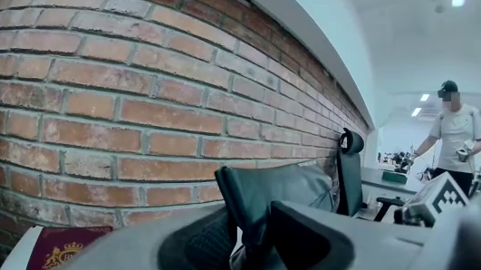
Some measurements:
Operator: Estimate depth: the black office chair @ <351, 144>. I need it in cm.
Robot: About 74.0 cm.
